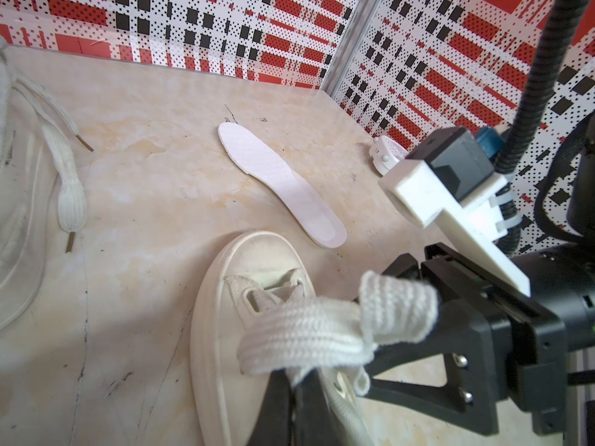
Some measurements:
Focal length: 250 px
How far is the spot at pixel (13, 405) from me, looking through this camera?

5.3 inches

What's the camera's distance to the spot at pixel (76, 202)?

8.2 inches

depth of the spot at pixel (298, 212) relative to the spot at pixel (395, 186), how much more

7.9 inches

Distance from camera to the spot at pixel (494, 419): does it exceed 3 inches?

Yes

